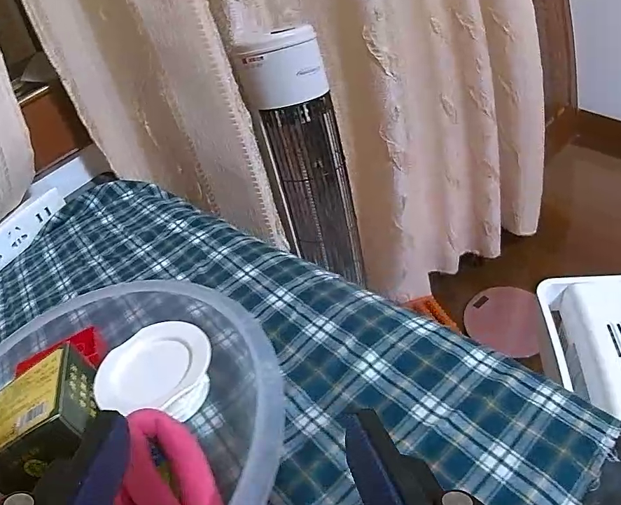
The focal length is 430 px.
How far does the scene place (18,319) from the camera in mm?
314

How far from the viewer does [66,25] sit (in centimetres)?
44.7

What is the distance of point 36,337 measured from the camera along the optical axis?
0.781ft

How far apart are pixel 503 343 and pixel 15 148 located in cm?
112.9

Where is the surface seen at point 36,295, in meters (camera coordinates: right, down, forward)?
(-0.253, 0.035, 0.341)

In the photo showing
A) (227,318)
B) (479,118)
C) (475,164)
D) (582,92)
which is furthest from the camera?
(582,92)

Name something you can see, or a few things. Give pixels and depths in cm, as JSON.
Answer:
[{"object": "plaid cloth", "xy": [379, 372], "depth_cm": 19.7}, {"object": "tower heater", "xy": [302, 148], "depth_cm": 62.3}, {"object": "white cap", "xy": [157, 365], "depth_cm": 20.6}, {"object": "bowl", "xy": [270, 372], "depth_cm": 17.2}, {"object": "white power strip", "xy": [3, 246], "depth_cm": 41.7}]

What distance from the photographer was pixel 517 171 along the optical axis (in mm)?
1200

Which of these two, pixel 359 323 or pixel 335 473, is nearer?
pixel 335 473

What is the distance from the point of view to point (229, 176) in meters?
0.565

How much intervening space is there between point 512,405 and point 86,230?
1.406ft

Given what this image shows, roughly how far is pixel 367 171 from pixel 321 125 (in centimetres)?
27.2

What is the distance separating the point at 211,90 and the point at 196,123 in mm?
53

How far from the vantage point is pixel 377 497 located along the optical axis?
0.276 ft

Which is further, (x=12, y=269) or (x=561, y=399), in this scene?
(x=12, y=269)

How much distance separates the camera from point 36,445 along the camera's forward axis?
5.86 inches

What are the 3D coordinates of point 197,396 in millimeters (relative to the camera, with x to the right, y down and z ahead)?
(-54, 69, 195)

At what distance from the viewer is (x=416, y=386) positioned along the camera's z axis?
18.5 cm
